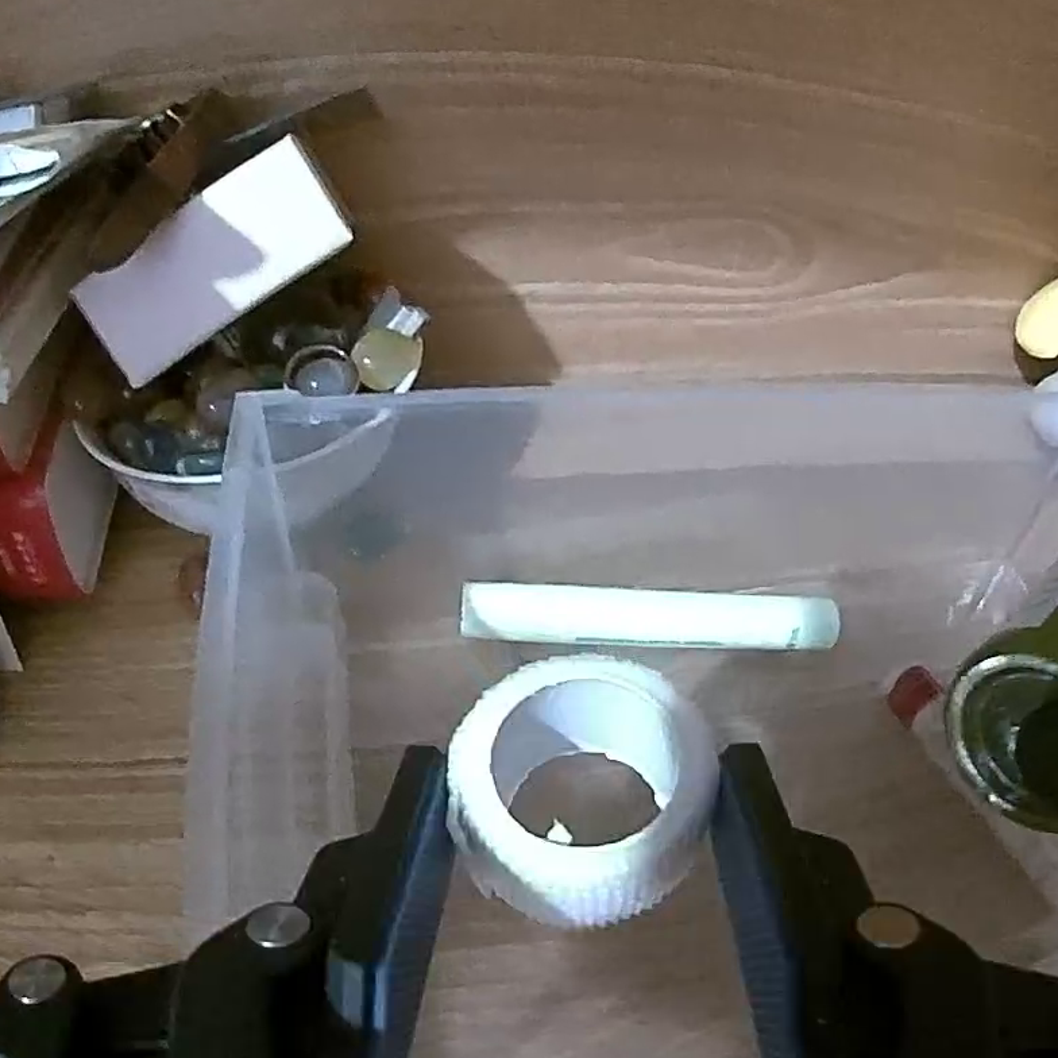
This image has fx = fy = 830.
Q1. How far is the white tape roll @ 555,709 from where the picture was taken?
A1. 0.123 m

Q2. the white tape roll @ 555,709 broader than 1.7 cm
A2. yes

